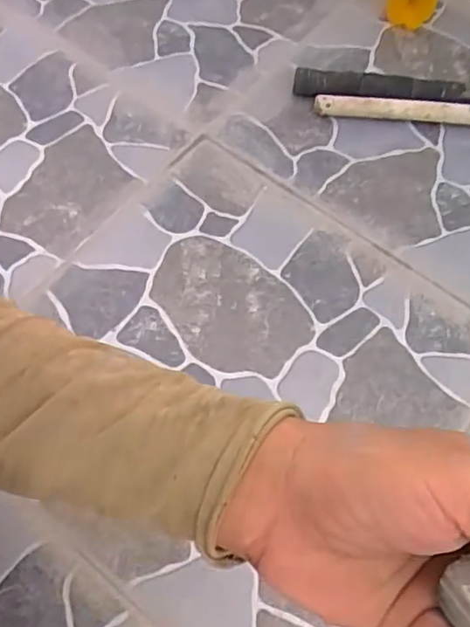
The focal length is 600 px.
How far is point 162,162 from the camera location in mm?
661

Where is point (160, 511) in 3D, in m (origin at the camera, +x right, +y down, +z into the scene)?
(-0.030, 0.079, 0.241)

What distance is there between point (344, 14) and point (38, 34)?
37.9 cm

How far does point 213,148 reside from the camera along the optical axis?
669 mm

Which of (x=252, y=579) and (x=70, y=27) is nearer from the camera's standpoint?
(x=252, y=579)

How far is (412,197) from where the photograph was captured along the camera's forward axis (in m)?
0.657

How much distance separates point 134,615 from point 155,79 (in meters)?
0.567

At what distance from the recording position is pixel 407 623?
8.74 inches

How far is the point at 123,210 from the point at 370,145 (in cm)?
28.8

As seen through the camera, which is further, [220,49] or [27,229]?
[220,49]

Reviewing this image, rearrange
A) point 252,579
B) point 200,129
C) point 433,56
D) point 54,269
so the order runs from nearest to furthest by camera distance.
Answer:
point 252,579 → point 54,269 → point 200,129 → point 433,56

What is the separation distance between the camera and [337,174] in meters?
0.668

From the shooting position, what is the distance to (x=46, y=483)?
0.872 ft

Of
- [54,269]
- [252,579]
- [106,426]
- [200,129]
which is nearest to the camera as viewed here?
[106,426]

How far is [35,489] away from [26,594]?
0.847ft

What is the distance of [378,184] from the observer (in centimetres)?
66.6

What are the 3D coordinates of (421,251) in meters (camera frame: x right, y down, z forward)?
(0.196, -0.066, 0.633)

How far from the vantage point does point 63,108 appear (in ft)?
2.269

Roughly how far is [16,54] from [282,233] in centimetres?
41.6

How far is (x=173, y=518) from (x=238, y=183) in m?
0.468

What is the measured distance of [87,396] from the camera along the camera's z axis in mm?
261

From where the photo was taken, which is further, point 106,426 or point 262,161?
point 262,161

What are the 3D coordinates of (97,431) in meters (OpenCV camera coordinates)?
(-0.058, 0.049, 0.253)
